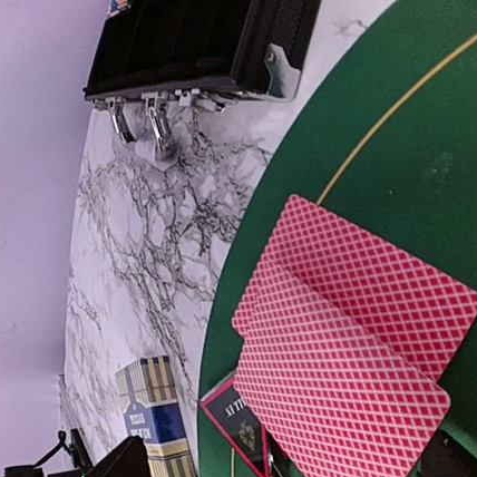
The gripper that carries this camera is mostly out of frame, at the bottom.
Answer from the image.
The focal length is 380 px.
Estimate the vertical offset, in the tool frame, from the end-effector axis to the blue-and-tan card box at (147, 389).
82 millimetres down.
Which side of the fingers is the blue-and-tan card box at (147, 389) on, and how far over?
86 millimetres left.
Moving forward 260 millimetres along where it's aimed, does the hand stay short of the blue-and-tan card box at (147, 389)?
No.
